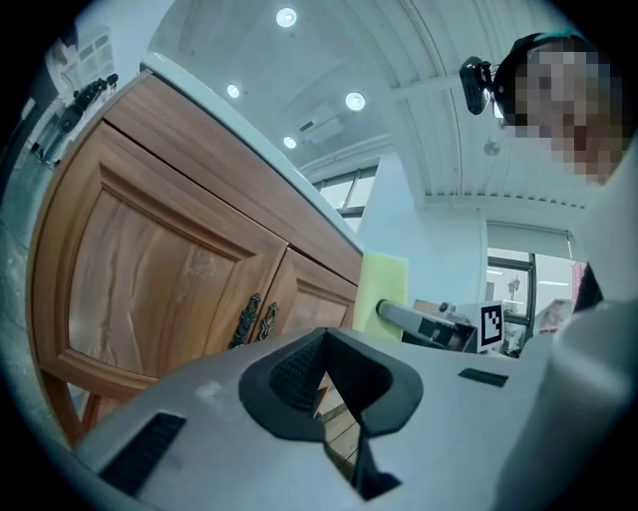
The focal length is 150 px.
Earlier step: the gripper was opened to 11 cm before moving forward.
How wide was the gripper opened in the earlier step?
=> The gripper was opened to 11 cm.
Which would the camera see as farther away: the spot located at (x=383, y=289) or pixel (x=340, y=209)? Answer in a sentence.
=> Pixel (x=340, y=209) is the farther one.
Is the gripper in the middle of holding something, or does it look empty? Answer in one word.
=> Empty
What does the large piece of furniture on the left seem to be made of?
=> Brown wood
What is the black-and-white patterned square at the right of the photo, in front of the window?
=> A fiducial marker
